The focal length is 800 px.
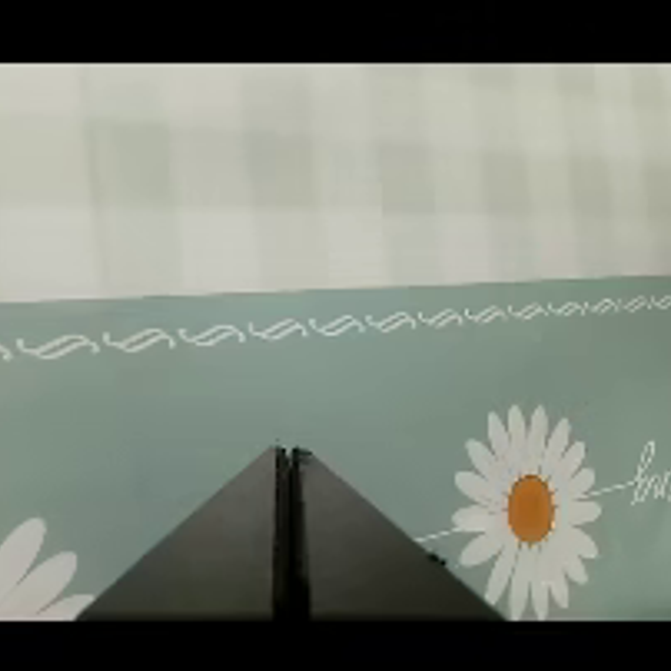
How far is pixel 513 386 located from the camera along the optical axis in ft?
1.510

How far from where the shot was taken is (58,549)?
304 mm

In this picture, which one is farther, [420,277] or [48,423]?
[420,277]

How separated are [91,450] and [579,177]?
1.155 ft

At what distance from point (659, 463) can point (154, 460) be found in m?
0.353

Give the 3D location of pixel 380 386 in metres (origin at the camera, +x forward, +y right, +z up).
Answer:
(0.405, 0.023, -0.026)

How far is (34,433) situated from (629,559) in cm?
37.2

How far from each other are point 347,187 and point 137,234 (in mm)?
117

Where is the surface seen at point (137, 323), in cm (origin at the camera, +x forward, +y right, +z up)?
(33.5, -8.3, 0.5)

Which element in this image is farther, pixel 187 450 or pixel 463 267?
pixel 463 267

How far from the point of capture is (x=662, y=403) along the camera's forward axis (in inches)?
21.33

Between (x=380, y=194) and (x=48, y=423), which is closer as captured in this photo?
(x=48, y=423)

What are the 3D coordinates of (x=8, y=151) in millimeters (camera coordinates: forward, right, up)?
(310, -128, 73)

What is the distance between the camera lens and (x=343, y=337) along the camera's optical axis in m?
0.396

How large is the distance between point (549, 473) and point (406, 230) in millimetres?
167

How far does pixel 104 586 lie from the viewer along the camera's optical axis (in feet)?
1.024

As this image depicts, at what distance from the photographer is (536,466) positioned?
0.463 metres

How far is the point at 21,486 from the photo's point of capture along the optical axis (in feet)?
0.983

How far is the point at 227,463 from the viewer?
351mm

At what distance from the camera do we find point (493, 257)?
463 millimetres

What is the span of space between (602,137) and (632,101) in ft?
0.153
